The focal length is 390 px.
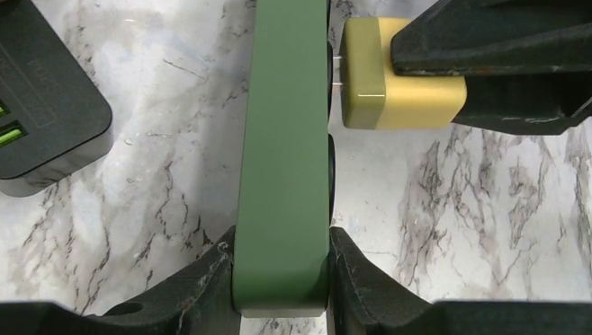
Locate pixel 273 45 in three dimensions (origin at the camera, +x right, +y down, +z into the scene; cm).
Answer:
(-0.8, -4.4, 14.5)

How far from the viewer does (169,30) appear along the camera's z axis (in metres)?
0.206

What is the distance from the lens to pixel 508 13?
13.9cm

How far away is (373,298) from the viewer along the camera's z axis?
7.8 centimetres

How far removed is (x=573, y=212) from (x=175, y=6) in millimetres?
349

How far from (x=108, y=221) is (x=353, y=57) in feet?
0.412

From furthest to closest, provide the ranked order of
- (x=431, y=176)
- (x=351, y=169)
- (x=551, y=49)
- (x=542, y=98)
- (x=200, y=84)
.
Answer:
1. (x=431, y=176)
2. (x=351, y=169)
3. (x=200, y=84)
4. (x=542, y=98)
5. (x=551, y=49)

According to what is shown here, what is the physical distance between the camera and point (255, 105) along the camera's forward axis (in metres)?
0.133

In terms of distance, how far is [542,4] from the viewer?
13.8 centimetres

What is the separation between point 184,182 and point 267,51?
3.23 inches

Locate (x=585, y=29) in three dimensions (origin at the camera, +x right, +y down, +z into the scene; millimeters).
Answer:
(92, -44, 122)

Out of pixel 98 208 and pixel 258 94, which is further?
pixel 98 208

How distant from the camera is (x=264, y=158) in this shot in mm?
125

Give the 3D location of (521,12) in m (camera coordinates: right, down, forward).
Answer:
(0.081, -0.056, 0.139)

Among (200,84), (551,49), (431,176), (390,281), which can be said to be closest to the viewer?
(390,281)

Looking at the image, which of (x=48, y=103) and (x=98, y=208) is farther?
(x=98, y=208)

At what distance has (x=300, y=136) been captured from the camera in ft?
0.420

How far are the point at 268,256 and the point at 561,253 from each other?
0.302 metres

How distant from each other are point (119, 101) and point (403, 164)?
171 millimetres

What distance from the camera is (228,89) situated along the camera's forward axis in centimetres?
21.3

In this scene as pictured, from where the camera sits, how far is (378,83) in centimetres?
14.2

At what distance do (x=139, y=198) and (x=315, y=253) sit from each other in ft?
0.339

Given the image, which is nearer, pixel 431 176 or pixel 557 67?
pixel 557 67
